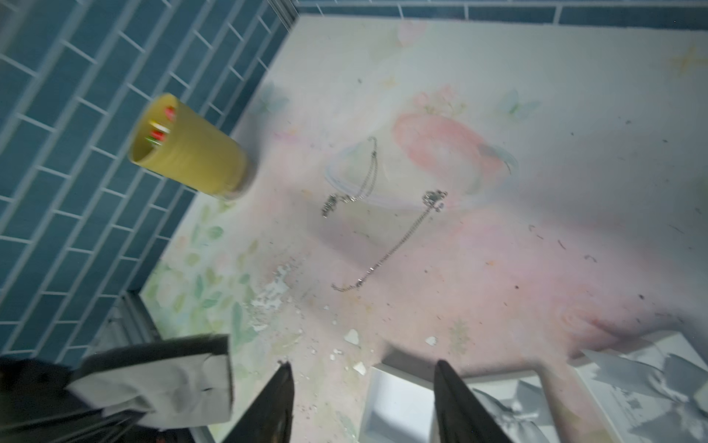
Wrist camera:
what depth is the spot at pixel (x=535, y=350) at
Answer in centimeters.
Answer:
24.5 cm
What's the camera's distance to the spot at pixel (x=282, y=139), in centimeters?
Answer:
49.9 cm
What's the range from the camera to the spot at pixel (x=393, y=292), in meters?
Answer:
0.320 m
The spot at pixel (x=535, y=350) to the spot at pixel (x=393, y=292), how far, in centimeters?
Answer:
15.4 cm
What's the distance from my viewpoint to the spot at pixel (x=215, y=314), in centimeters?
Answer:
44.7 cm
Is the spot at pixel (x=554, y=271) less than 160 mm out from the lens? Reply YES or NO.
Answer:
NO
